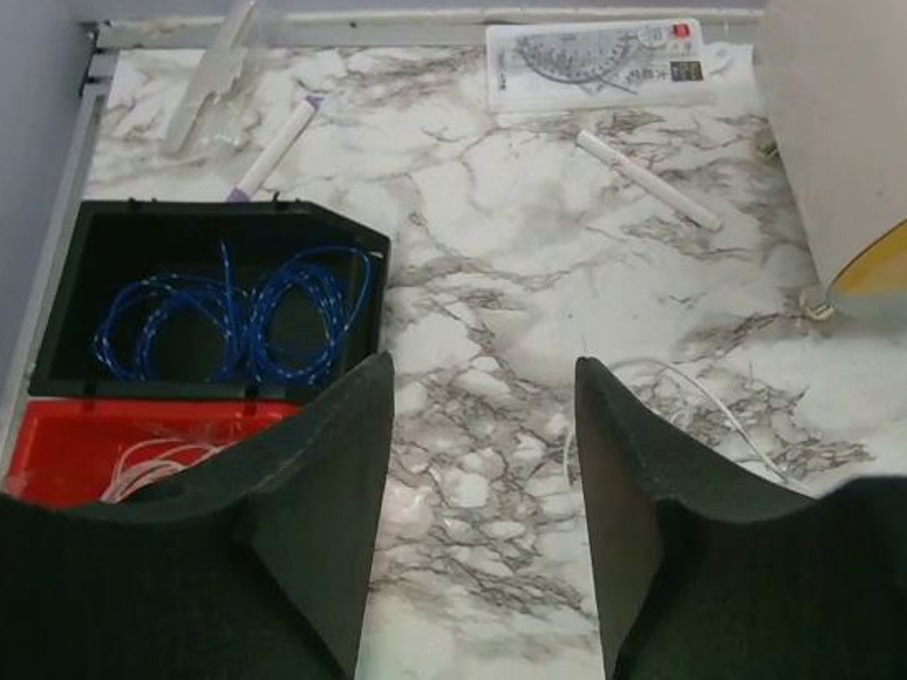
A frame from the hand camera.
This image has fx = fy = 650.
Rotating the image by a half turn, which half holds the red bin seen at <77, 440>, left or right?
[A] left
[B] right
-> [B]
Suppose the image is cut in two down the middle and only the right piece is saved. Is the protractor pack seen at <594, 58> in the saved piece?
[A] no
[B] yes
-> [B]
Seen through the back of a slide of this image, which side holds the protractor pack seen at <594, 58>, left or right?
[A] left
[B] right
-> [A]
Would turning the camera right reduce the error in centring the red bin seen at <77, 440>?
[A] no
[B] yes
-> [A]
